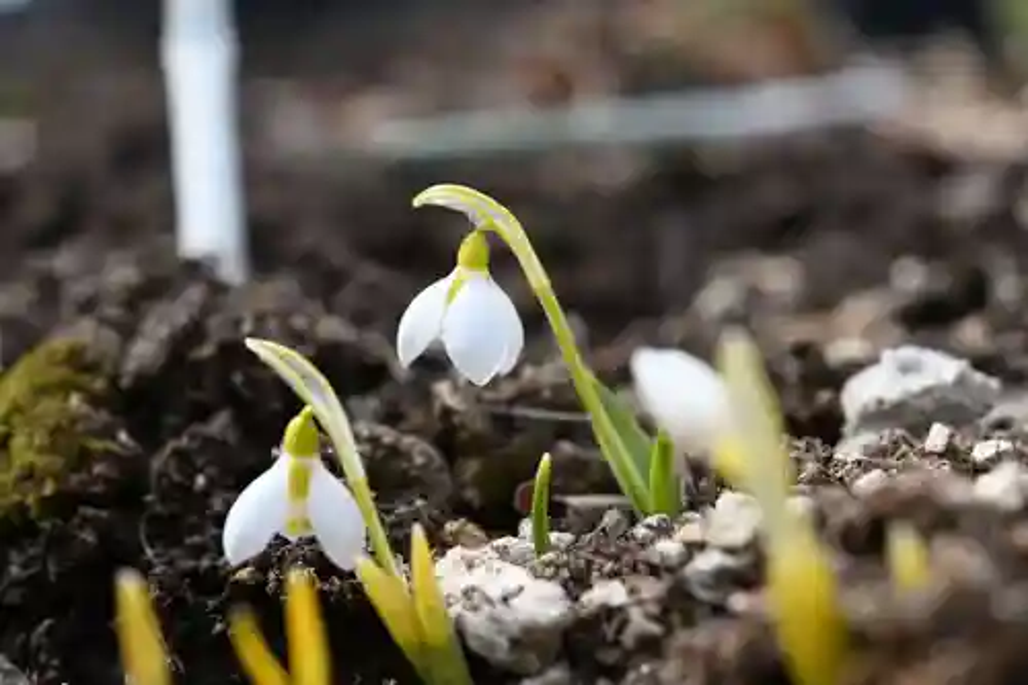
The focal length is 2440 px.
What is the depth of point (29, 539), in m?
0.53
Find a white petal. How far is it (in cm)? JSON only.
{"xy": [336, 519], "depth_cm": 42.6}
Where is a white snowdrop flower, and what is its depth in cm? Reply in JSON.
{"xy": [297, 505], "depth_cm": 42.8}
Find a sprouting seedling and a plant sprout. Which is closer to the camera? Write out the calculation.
Sprouting seedling: pixel (383, 572), depth ~ 40.4 cm
Plant sprout: pixel (591, 391), depth ~ 45.9 cm
Compare the depths: 40.4 < 45.9
Answer: sprouting seedling
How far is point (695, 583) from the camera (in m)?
0.38
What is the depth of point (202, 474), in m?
0.54
